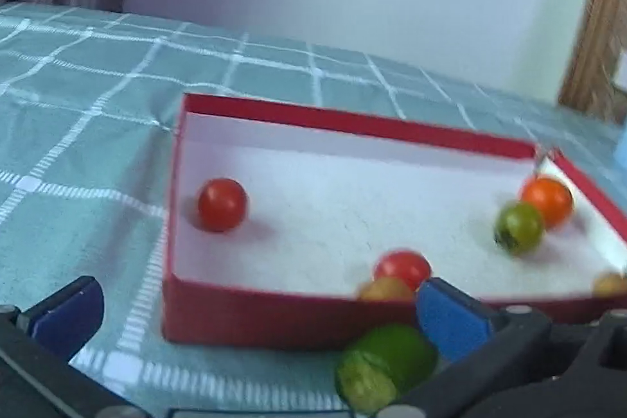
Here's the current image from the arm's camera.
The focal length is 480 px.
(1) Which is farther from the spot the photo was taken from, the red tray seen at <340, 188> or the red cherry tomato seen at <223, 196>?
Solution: the red tray
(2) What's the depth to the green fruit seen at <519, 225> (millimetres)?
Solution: ~262 mm
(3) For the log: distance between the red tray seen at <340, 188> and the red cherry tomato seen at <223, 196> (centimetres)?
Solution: ~10 cm
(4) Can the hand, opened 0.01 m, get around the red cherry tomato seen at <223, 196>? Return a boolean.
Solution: false
